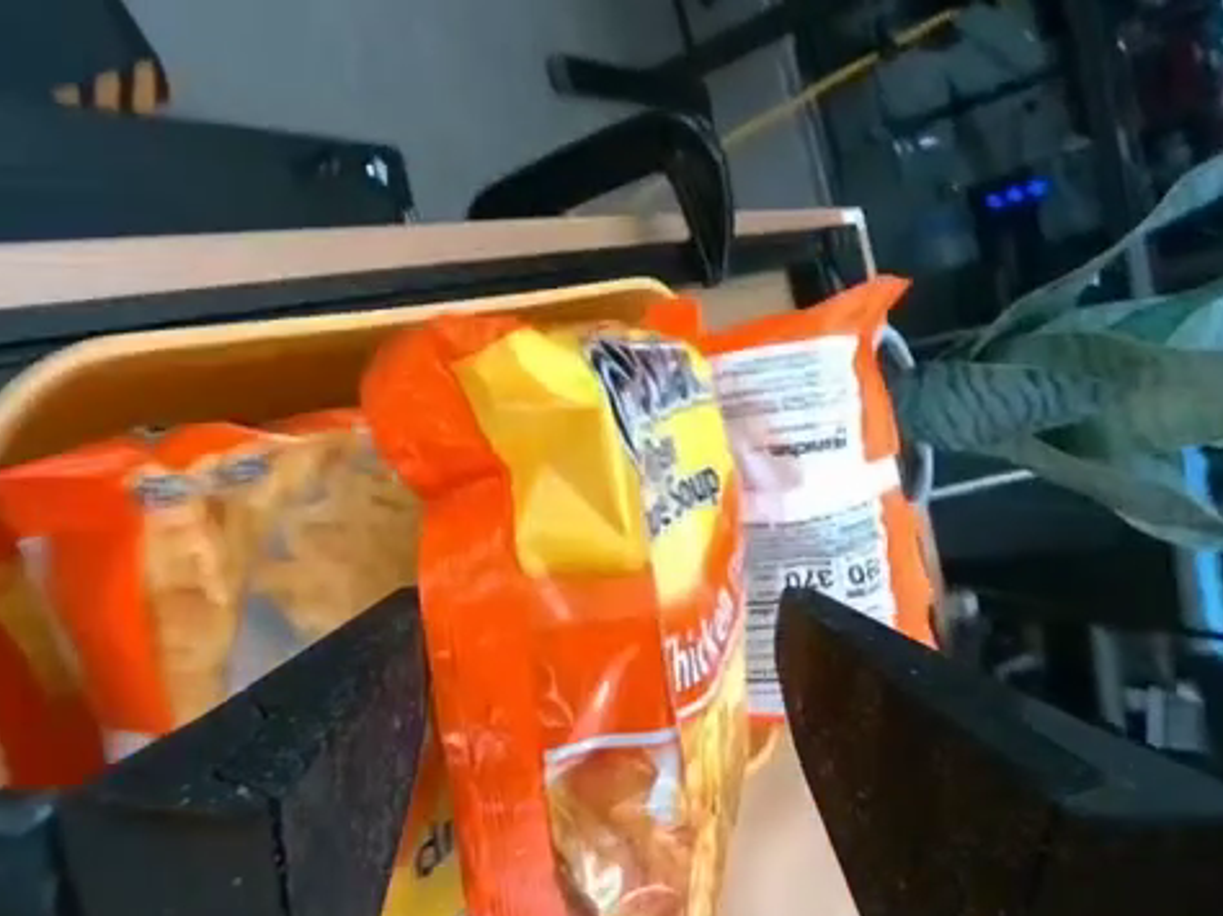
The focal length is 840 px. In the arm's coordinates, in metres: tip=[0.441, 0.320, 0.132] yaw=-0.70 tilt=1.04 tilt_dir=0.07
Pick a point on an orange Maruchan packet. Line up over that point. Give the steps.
Orange Maruchan packet: at (568, 643)
Spot straight below the gripper: (600, 619)
Offset right in the picture ~ -0.004 m
Offset up in the picture ~ -0.002 m
Picture right, in the arm's axes = (cos(yaw), sin(yaw)) = (cos(-0.70), sin(-0.70)) = (0.765, -0.644)
Picture up, in the arm's axes = (-sin(yaw), cos(yaw)) = (0.644, 0.765)
Move = offset right * picture right + offset up * picture up = -0.004 * (0.765, -0.644) + (-0.002) * (0.644, 0.765) = (-0.004, 0.001) m
Target = tip + move = (0.441, 0.320) + (-0.004, 0.001) = (0.437, 0.321) m
Distance to move = sqrt((-0.004)**2 + 0.001**2) = 0.004 m
Lined up before moving (within 0.02 m)? 0.004 < 0.02, so yes
